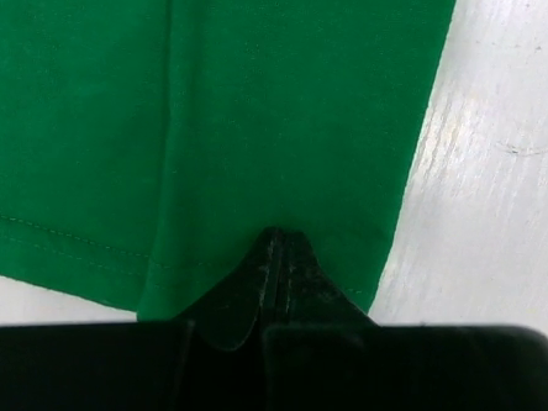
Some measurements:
Input: Which one is less deep in the scene, the spot at pixel 206,61 or the spot at pixel 180,295?
Output: spot at pixel 206,61
Input: Straight-line distance, the spot at pixel 490,204 to the spot at pixel 180,295 in meters? Number only.
Output: 0.100
Input: The spot at pixel 194,270 further away than the spot at pixel 79,24?
Output: yes
Input: Taking the spot at pixel 422,83 as the reference, how far behind it is the spot at pixel 489,280 in depth in meters? Number only.
Output: 0.024
Input: Please report the distance between the lens and the spot at pixel 490,204. Give it in meters. Number only.
Output: 0.147
Input: how far between the spot at pixel 194,270 and the spot at pixel 206,61
Give it in meters. Number only.
Output: 0.063
Input: how far away is the spot at pixel 489,280 from the spot at pixel 79,24
Give it in meters. Number only.
Output: 0.145
